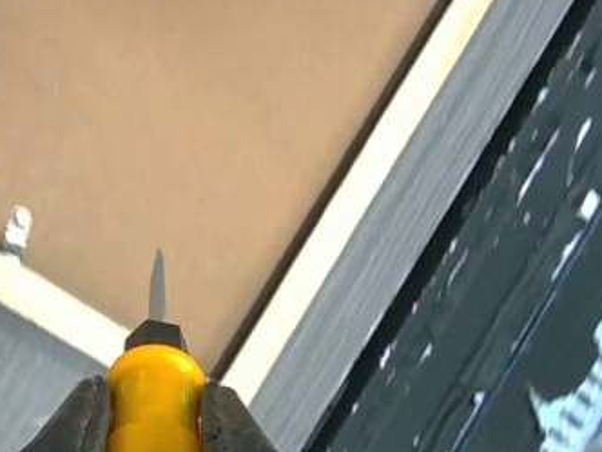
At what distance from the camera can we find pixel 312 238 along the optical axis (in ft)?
1.062

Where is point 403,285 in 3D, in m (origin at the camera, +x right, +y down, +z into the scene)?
(0.044, 0.028, 0.363)

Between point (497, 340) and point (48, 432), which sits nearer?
point (48, 432)

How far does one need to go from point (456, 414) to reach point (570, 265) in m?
0.090

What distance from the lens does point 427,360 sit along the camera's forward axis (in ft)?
1.209

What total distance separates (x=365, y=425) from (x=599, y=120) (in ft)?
0.600

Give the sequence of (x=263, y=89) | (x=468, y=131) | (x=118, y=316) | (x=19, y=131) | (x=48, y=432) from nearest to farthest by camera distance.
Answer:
(x=48, y=432) → (x=19, y=131) → (x=118, y=316) → (x=263, y=89) → (x=468, y=131)

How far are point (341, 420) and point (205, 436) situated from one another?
0.820 ft

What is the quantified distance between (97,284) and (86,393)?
0.552 feet

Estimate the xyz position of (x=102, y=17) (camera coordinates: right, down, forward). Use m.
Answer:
(-0.073, -0.076, 0.288)

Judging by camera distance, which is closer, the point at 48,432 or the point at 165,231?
the point at 48,432

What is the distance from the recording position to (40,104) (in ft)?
0.915

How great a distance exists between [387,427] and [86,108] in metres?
0.194

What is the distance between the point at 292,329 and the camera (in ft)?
1.049

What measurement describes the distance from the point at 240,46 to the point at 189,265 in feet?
0.286

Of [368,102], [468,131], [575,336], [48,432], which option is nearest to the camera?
[48,432]

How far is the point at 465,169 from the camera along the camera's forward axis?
374mm

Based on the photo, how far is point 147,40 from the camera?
0.296 metres

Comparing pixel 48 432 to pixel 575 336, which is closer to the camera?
pixel 48 432

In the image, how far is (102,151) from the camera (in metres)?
0.290

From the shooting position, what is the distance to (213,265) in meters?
0.312

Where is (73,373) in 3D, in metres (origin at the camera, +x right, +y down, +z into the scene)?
(-0.090, 0.058, 0.296)

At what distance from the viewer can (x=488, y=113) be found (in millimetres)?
378
